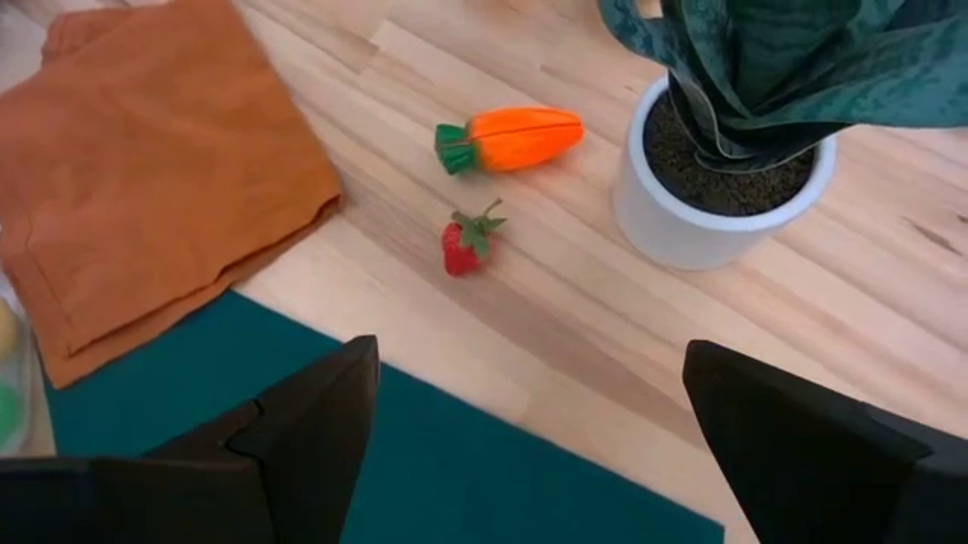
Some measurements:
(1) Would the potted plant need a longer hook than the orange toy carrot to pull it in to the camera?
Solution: No.
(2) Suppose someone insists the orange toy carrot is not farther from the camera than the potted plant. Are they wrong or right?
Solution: Wrong.
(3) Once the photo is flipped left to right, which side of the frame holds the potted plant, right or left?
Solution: Left.
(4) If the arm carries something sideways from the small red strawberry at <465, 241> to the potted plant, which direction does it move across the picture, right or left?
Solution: Right.
